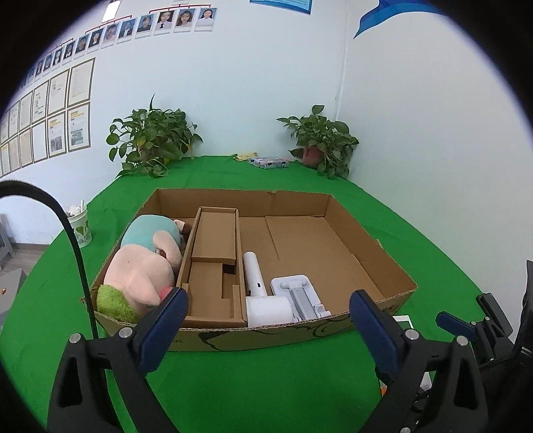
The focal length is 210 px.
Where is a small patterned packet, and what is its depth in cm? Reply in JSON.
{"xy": [268, 163], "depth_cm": 95.5}
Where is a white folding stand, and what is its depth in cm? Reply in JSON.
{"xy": [299, 296], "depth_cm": 28.0}
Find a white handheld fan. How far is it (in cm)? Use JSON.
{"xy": [263, 303], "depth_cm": 22.9}
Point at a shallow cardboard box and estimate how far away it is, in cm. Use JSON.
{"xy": [253, 336], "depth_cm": 19.9}
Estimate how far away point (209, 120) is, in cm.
98.3
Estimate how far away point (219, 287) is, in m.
0.26
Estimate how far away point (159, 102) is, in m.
0.85
